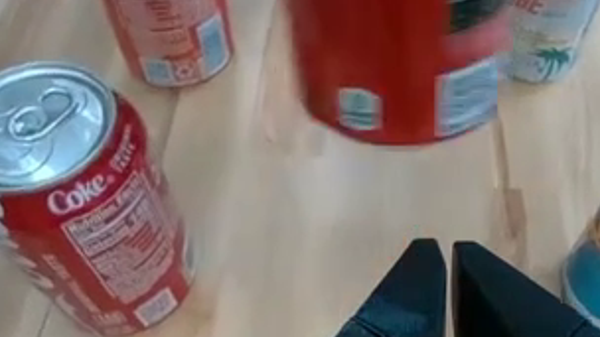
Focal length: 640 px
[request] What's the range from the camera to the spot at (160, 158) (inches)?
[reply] 14.4 inches from the camera.
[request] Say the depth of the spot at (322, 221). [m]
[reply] The spot at (322, 221) sits about 0.337 metres away.
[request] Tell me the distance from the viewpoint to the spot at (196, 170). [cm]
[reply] The depth is 36.0 centimetres.
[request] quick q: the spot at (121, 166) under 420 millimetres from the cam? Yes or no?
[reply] yes
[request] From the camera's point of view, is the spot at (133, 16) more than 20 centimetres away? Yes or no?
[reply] yes
